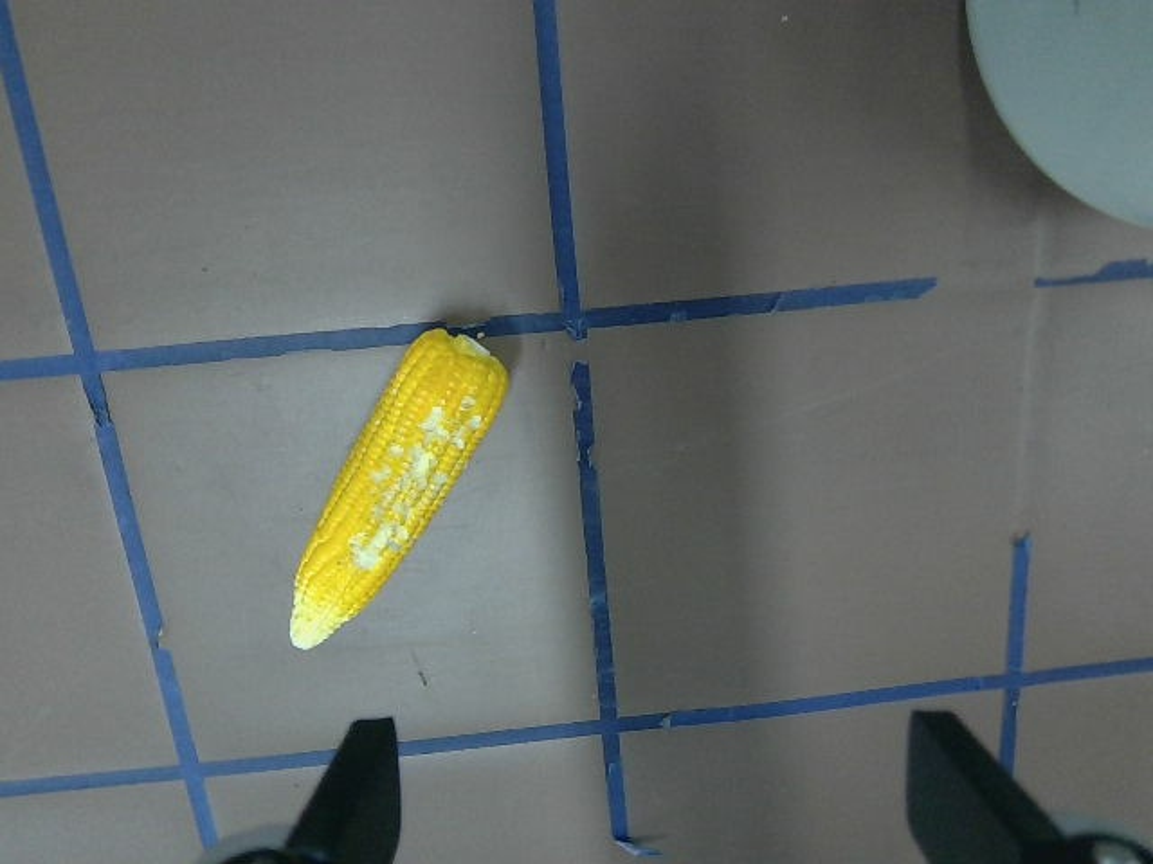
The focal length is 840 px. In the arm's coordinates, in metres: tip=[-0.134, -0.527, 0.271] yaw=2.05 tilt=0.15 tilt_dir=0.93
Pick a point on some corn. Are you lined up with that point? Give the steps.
Corn: at (438, 405)
Going straight down, the gripper lands at: (572, 415)
Error right in the picture ≈ -0.062 m
Error up in the picture ≈ 0.018 m
Picture right, in the arm's axes = (cos(yaw), sin(yaw)) = (cos(2.05), sin(2.05)) = (-0.461, 0.887)
Picture up, in the arm's axes = (-sin(yaw), cos(yaw)) = (-0.887, -0.461)
Move = error right * picture right + error up * picture up = -0.062 * (-0.461, 0.887) + 0.018 * (-0.887, -0.461) = (0.013, -0.063) m
Goal = tip + move = (-0.134, -0.527) + (0.013, -0.063) = (-0.121, -0.590) m
Distance to move = sqrt(0.013^2 + (-0.063)^2) = 0.064 m
Lined up (within 0.02 m)? 0.064 >= 0.02, so no
